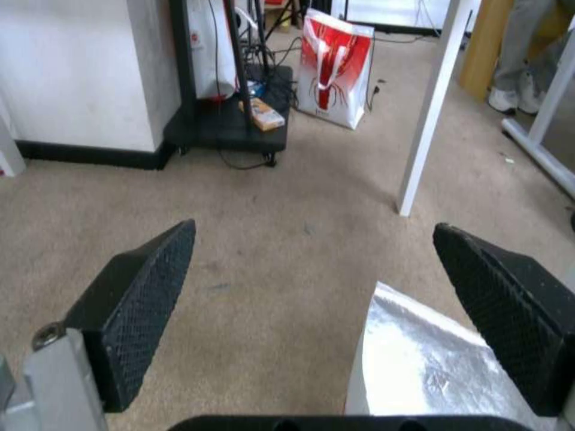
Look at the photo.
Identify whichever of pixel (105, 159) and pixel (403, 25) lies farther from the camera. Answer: Pixel (403, 25) is the farther one.
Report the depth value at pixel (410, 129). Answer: Close to 130.8 centimetres.
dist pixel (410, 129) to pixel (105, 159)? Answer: Estimated: 122.5 centimetres.
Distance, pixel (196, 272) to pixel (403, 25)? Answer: My estimate is 264.2 centimetres.
